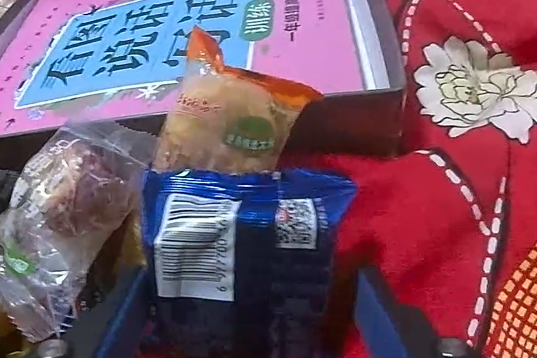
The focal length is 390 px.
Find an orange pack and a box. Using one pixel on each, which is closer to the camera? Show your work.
Orange pack: pixel (239, 120), depth ≈ 12.1 cm
Box: pixel (385, 56), depth ≈ 16.3 cm
Comparison: 12.1 < 16.3
Answer: orange pack
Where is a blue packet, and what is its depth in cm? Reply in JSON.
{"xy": [246, 259], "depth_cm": 10.2}
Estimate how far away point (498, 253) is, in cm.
12.3
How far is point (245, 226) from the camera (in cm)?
10.0
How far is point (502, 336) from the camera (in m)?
0.11
